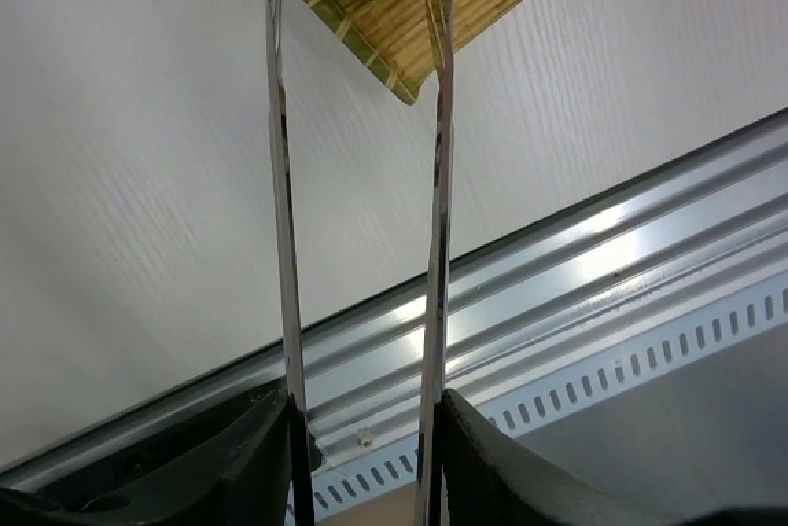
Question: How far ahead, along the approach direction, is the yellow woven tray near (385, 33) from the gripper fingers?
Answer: About 15.8 centimeters along the axis.

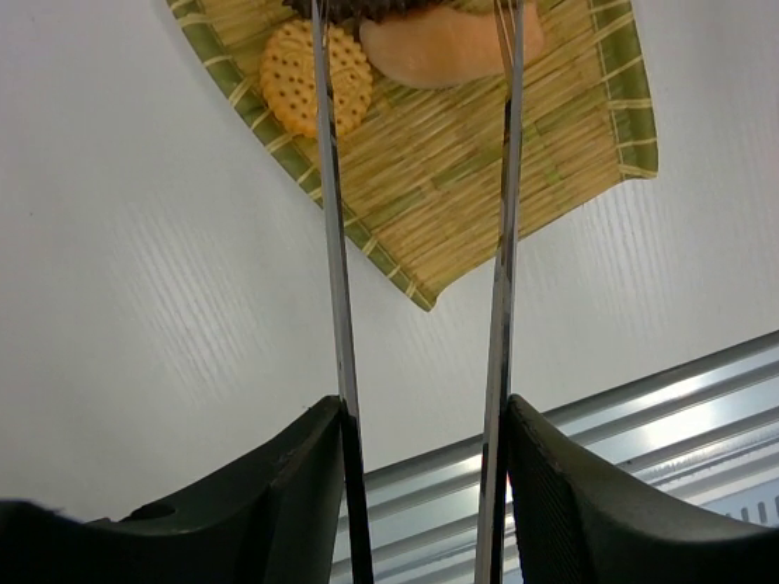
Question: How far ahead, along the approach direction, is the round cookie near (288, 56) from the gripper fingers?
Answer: About 15.0 centimeters along the axis.

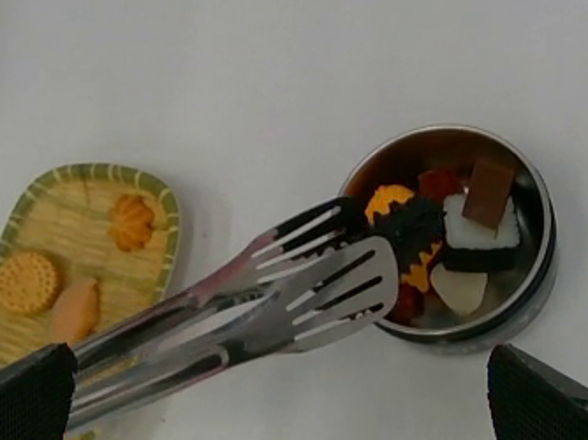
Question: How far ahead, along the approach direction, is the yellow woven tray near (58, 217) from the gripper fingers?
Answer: About 29.1 centimeters along the axis.

